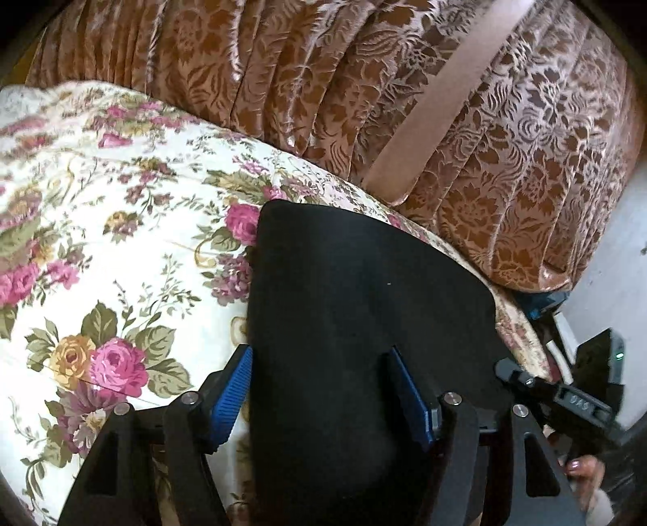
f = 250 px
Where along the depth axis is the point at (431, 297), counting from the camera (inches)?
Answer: 7.0 in
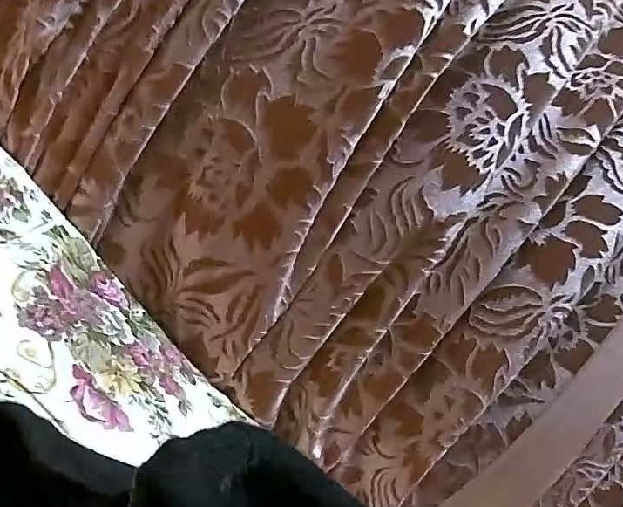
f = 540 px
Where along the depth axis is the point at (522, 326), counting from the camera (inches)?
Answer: 23.9 in
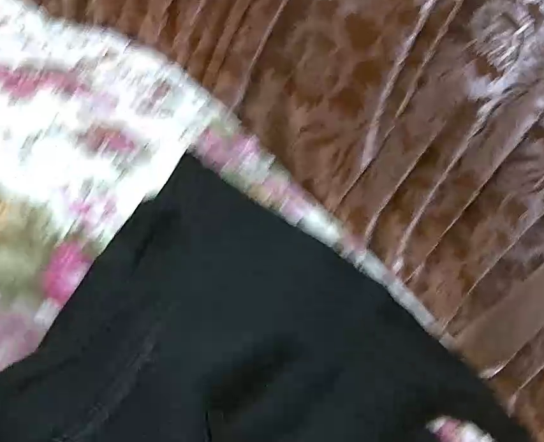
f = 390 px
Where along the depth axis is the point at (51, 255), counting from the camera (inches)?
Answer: 7.4 in
